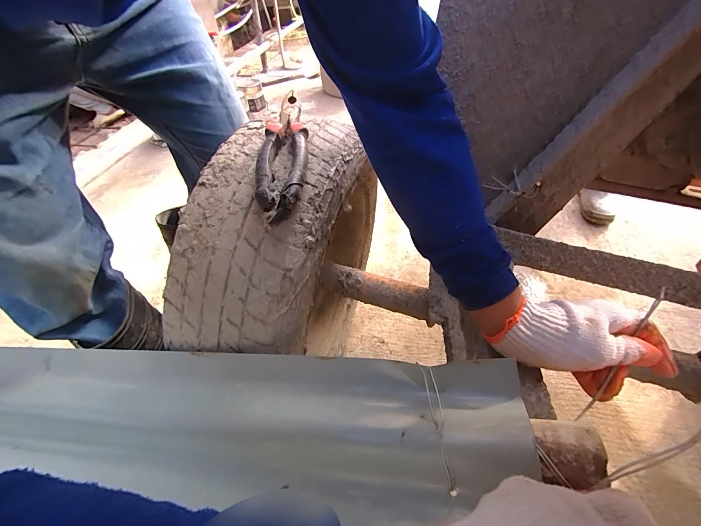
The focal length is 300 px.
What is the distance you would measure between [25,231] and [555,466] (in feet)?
1.965

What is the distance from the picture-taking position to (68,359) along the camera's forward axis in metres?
0.402

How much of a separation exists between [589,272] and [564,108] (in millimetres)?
209

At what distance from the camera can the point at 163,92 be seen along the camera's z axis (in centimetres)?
46.7

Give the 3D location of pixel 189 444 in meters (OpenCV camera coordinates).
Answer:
(-0.157, 0.177, 0.292)

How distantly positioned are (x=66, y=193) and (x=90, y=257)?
0.092 m

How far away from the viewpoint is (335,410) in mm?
293

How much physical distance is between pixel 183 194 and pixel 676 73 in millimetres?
1719

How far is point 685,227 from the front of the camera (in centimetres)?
112.1

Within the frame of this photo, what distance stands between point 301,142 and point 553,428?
1.258ft

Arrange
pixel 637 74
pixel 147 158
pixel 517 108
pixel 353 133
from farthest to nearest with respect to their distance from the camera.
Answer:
1. pixel 147 158
2. pixel 353 133
3. pixel 517 108
4. pixel 637 74

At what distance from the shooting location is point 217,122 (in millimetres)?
495

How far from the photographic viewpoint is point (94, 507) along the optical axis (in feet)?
0.373

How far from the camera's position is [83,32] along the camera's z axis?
36.3 cm

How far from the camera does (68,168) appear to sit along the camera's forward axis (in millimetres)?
425

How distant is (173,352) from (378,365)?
10.26 inches

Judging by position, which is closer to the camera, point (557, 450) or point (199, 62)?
point (557, 450)

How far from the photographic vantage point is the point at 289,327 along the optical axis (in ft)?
1.182

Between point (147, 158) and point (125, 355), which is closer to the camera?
point (125, 355)

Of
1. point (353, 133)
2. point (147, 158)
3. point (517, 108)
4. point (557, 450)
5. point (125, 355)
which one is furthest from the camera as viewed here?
point (147, 158)

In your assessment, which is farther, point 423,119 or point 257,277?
point 257,277

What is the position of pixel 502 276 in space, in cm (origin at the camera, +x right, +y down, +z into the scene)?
(14.8, 1.4, 29.1)

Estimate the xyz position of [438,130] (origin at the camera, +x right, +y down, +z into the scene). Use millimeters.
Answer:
(80, -121, 273)
